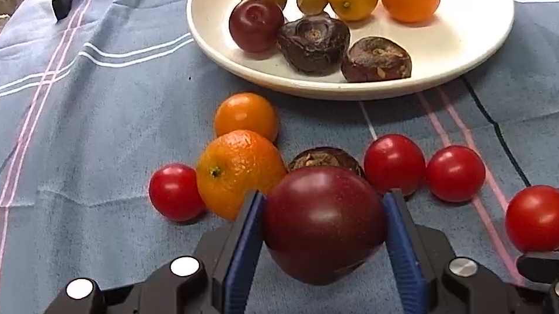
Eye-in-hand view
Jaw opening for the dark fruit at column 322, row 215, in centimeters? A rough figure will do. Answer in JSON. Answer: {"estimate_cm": 4}
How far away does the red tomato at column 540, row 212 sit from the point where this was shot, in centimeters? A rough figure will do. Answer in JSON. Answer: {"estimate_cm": 11}
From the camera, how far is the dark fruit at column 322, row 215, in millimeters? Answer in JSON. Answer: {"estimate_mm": 102}
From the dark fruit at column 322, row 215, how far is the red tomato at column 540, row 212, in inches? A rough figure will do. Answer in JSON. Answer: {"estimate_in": 3}
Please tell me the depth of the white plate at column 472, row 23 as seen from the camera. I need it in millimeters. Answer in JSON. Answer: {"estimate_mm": 253}
